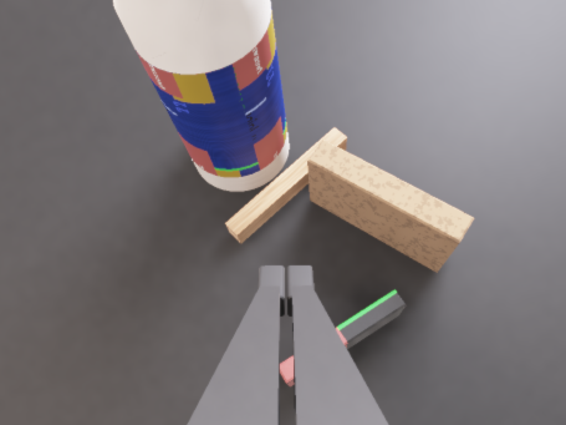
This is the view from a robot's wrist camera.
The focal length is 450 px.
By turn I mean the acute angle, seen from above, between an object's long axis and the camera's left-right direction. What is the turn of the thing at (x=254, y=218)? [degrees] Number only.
43

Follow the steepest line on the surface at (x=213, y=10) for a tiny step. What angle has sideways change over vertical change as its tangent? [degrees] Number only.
25

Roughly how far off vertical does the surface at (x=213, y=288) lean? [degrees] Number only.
90

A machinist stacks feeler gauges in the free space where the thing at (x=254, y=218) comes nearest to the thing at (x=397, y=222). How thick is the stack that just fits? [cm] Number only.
0.5

